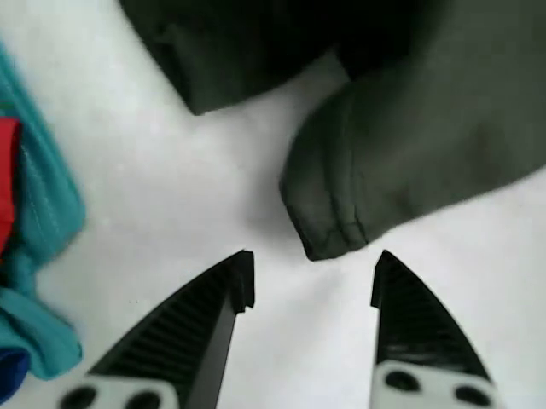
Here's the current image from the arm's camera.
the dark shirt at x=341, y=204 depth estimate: 12cm
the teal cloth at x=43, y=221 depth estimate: 14cm
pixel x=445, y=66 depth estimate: 11cm
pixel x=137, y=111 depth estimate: 14cm
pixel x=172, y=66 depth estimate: 13cm
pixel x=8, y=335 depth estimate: 14cm
